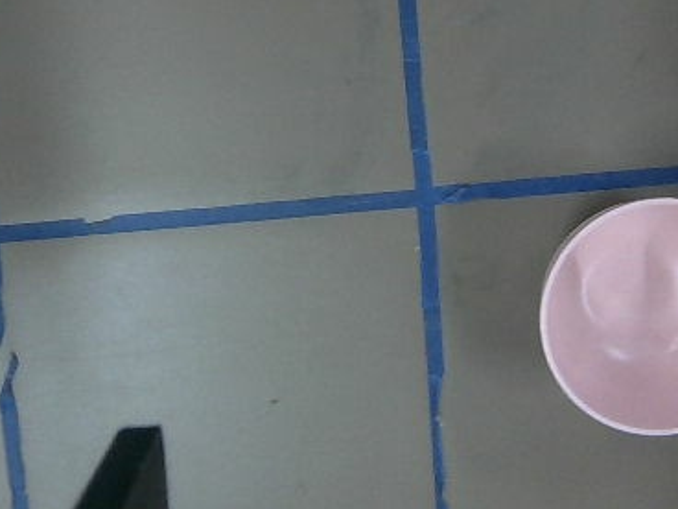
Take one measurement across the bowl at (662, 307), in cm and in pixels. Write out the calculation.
True size ≈ 12.3 cm
Edge pixels: (661, 198), (661, 434)
Size in pixels = 434 - 198 = 236 px
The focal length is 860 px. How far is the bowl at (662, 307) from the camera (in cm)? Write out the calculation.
Distance from the camera = focal length * true size / size in pixels = 860 * 12.3 / 236 = 44.8 cm
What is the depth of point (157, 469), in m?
0.141
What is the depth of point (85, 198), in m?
0.474
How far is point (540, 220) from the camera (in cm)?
47.6
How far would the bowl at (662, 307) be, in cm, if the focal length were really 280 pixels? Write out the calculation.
Distance from the camera = focal length * true size / size in pixels = 280 * 12.3 / 236 = 14.6 cm
